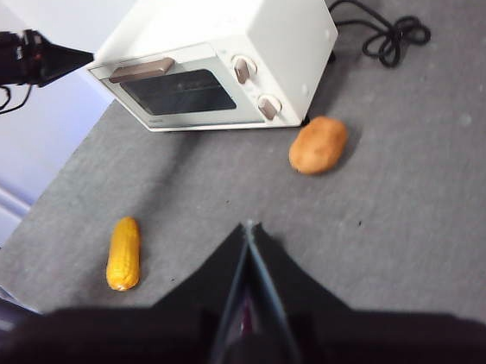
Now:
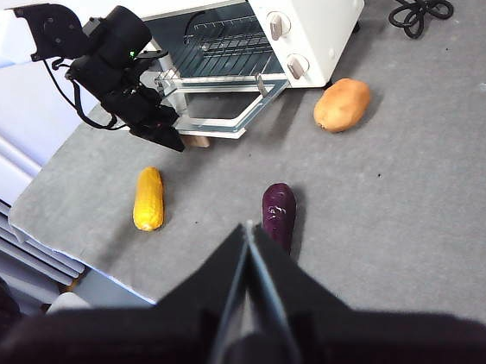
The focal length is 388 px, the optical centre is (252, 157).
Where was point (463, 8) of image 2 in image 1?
[441, 31]
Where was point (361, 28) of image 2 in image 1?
[336, 58]
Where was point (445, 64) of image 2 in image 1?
[424, 95]
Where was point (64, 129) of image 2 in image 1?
[55, 167]
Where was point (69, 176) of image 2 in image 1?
[49, 227]
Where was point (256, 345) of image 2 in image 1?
on the gripper
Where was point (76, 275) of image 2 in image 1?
hidden
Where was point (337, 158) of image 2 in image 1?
[316, 203]
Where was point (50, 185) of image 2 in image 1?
[30, 238]
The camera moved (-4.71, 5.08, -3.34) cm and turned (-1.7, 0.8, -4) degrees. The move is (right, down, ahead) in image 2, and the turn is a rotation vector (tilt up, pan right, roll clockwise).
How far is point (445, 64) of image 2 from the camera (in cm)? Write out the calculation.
Same point in image 1: (424, 95)
Lens distortion: small
Without the rotation = (424, 95) rotated by (1.7, -0.8, 4) degrees = (423, 96)
Disparity in y = 96 - 64 = 32 px
Pixels from centre = 96 - 157 = -61 px
Depth = (focal length × move down - pixels from centre × move ahead) / disparity = (388 × 5.08 - (-61) × (-3.34)) / 32 = (1971.04 - 203.74) / 32 = 1767.3 / 32 = 55.2 cm
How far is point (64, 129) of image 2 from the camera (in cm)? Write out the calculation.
Same point in image 1: (55, 167)
Lens distortion: small
Without the rotation = (55, 167) rotated by (1.7, -0.8, 4) degrees = (48, 141)
Disparity in x = 48 - 64 = -16 px
Pixels from centre = 48 - 252 = -204 px
Depth = (focal length × move right - pixels from centre × move ahead) / disparity = (388 × (-4.71) - (-204) × (-3.34)) / (-16) = (-1827.48 - 681.36) / (-16) = -2508.84 / (-16) = 156.8 cm
